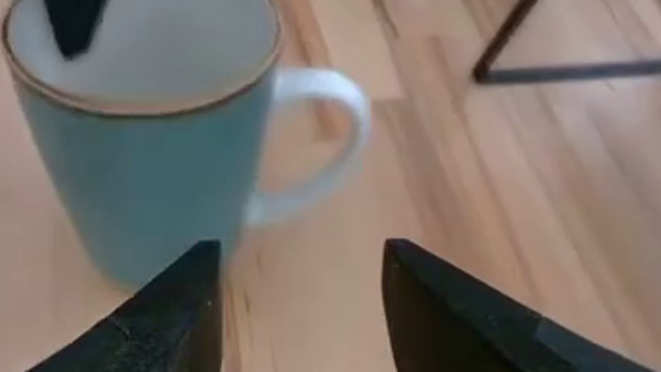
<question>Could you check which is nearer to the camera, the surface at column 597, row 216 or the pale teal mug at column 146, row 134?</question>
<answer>the pale teal mug at column 146, row 134</answer>
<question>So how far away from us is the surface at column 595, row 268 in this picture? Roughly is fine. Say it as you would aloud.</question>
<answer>thirty-six centimetres</answer>
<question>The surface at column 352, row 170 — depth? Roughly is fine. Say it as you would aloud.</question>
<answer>thirty-six centimetres</answer>
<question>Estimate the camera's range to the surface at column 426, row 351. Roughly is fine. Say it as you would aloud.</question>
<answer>nine centimetres</answer>
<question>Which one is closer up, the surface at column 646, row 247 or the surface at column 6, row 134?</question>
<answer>the surface at column 6, row 134</answer>
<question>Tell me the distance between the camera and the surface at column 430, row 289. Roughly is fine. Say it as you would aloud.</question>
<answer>nine centimetres</answer>
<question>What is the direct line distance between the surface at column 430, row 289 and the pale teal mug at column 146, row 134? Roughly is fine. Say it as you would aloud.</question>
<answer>twelve centimetres</answer>
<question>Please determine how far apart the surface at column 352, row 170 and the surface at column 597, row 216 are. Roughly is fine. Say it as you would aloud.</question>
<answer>fourteen centimetres</answer>
